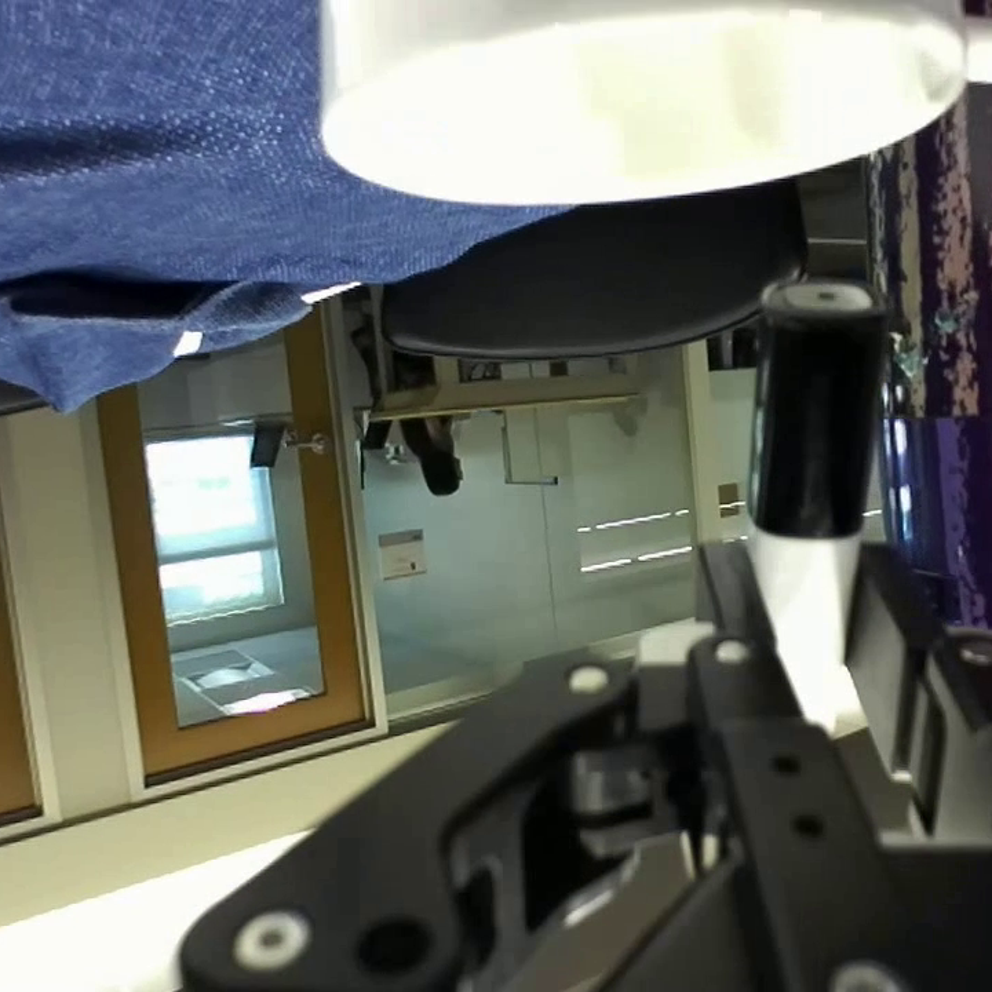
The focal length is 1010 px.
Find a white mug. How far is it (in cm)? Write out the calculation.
Location: (500, 101)
Edge pixels: (321, 102), (954, 102)
Span in pixels = 954 − 321 = 633 px
True span ≈ 9.0 cm
Depth = focal length × true span ÷ span in pixels = 1010 × 9.0 ÷ 633 = 14.4 cm
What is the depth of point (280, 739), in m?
4.400
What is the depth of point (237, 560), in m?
4.415
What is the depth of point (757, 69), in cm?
13.0
